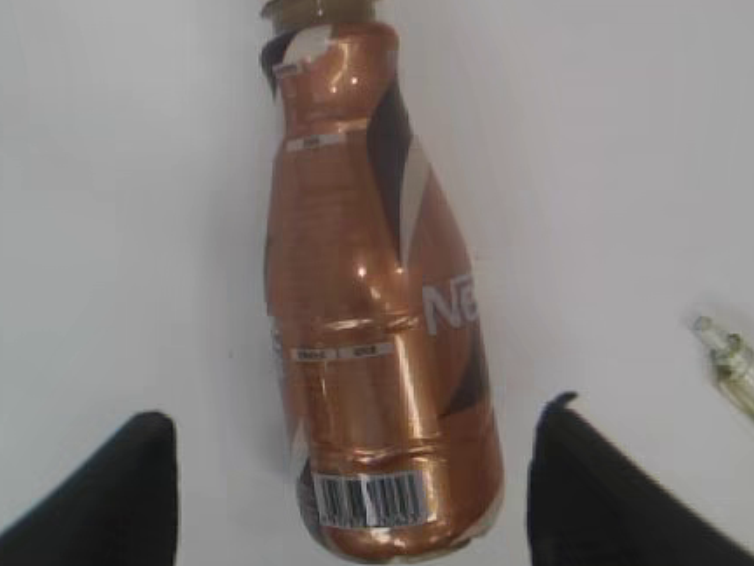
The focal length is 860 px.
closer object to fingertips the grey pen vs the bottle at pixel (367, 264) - the bottle
